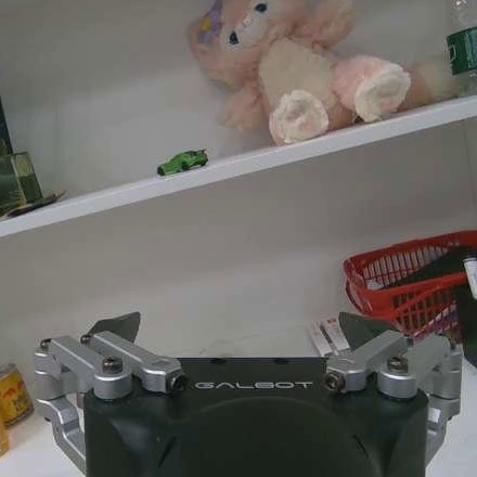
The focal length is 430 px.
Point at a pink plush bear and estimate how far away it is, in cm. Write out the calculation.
Pixel: (258, 42)
Edges: (222, 115), (353, 22)
Size in pixels = √((353 - 222)² + (115 - 22)²) = 161 px
True size ≈ 22.2 cm
Distance from the camera = focal length · true size / size in pixels = 430 · 22.2 / 161 = 59.3 cm
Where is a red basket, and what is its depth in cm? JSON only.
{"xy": [420, 306], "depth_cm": 59.6}
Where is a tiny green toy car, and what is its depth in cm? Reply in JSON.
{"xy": [189, 159], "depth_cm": 56.5}
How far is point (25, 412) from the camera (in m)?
0.723
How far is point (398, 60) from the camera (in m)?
0.695
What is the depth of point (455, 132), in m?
0.715
